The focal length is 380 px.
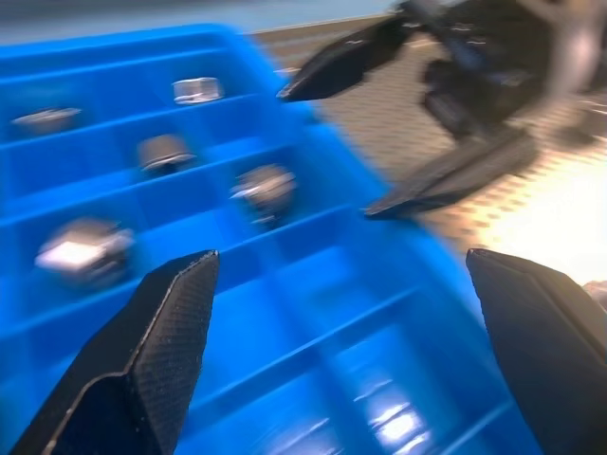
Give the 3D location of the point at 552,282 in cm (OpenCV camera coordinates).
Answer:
(5.1, 1.0, 7.5)

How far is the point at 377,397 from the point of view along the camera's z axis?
0.170 m

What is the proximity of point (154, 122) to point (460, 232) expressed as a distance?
8.43 inches

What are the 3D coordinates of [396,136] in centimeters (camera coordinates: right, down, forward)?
(8.2, -8.3, 32.4)

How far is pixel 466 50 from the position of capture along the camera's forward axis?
17.6cm

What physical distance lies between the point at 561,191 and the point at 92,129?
0.345m

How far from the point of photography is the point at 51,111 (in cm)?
23.4

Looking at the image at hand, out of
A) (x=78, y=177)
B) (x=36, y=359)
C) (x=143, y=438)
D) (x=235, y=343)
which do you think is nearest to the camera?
(x=143, y=438)

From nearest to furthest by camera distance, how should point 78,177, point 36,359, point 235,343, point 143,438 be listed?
point 143,438 < point 36,359 < point 235,343 < point 78,177

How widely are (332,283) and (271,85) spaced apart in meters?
0.135

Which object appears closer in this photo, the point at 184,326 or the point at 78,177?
the point at 184,326

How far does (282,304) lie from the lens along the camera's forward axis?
19.0 centimetres

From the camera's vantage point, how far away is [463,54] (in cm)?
17.8

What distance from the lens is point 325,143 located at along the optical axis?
21.2cm

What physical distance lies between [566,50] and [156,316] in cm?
18.2

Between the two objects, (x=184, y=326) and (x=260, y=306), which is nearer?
(x=184, y=326)

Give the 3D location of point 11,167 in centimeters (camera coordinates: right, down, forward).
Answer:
(-16.3, -3.6, 20.5)

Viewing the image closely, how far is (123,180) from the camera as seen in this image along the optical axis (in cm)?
22.7

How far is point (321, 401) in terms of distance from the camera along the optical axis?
0.165m

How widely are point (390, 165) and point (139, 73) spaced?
0.637 feet

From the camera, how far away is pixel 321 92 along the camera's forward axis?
0.215m

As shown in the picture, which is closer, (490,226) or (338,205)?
(338,205)

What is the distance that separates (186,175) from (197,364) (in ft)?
0.467
